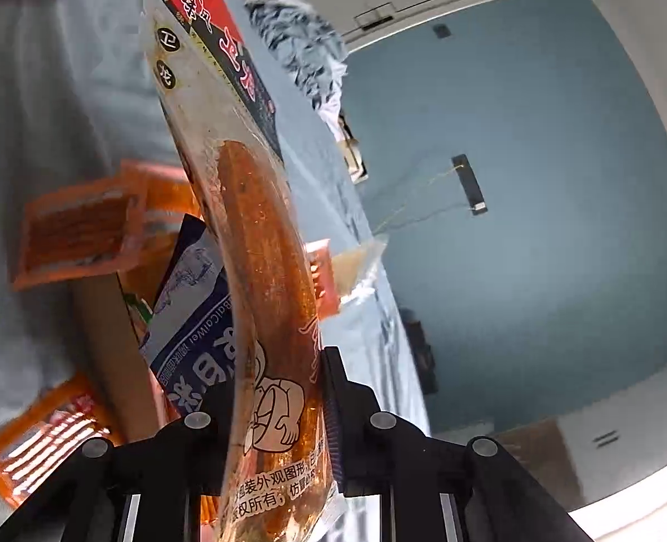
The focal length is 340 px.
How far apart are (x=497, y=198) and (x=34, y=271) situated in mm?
2115

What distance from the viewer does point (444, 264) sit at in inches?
77.05

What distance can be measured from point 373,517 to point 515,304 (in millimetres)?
1682

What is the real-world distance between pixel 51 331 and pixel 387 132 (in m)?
2.039

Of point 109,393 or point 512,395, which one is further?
point 512,395

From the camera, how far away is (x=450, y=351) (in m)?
1.970

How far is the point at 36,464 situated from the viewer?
0.160m

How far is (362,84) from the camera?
1.977 meters

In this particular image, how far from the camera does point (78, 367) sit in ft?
0.831

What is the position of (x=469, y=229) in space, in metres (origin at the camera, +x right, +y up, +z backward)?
(0.805, 0.237, -1.924)

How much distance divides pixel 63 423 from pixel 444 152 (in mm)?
2108

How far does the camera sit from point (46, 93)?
22.8 cm

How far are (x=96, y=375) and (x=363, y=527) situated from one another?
1.834ft

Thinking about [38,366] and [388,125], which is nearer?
[38,366]

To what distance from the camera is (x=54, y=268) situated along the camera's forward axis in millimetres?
215

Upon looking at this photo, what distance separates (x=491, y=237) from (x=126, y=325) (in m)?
2.009

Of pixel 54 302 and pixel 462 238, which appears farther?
pixel 462 238

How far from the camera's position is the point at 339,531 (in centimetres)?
46.4

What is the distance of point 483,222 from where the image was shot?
1.904 meters

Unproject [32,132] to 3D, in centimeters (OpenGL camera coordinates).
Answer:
(-28.7, 13.7, -22.0)

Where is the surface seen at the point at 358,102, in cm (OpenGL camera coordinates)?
(18.2, 104.8, -199.0)
